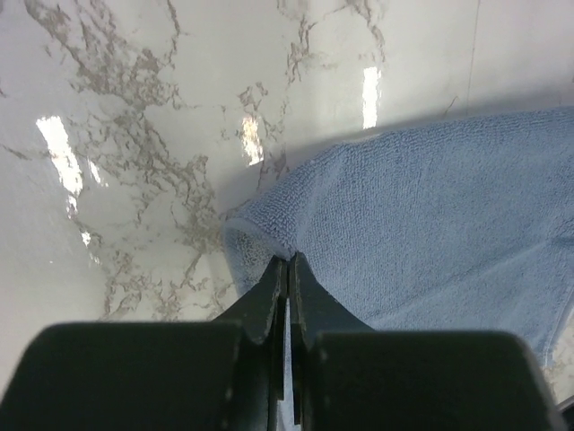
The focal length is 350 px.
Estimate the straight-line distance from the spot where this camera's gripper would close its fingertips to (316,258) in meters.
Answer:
0.034

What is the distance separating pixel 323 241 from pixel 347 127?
57 mm

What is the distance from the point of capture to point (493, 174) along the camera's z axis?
0.208 meters

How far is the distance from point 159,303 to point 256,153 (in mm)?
82

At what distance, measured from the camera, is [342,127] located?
0.542ft

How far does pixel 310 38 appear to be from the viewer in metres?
0.145

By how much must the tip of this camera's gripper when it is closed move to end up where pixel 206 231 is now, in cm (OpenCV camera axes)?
(-3.7, -1.2, 0.9)

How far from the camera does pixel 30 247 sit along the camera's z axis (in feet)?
0.434

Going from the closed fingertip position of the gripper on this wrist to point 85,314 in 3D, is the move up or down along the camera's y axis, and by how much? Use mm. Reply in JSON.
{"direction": "down", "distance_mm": 23}

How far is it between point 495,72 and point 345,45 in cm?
9.5

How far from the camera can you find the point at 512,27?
0.183 m

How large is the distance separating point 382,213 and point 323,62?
0.083 meters

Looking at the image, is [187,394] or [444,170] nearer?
[187,394]

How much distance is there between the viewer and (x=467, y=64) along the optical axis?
180 mm

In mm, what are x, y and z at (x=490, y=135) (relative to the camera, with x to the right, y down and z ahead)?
(109, -45, 192)

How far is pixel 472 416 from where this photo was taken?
0.098ft

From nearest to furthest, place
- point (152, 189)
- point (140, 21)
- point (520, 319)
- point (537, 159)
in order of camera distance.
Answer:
point (140, 21)
point (152, 189)
point (537, 159)
point (520, 319)

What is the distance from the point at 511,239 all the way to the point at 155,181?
0.784 ft

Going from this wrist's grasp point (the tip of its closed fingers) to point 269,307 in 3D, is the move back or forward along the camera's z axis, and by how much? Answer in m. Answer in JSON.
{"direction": "back", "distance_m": 0.060}

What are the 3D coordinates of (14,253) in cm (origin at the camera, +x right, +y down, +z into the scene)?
(-10.4, 1.4, 13.1)

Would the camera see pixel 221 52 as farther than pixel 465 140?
No

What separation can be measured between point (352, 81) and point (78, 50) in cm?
10.7

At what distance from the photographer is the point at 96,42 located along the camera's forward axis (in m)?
0.117

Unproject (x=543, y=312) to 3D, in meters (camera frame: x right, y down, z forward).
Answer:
(0.220, 0.083, 0.304)

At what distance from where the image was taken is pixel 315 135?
0.161 meters

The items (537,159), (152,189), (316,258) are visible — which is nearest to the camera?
(152,189)
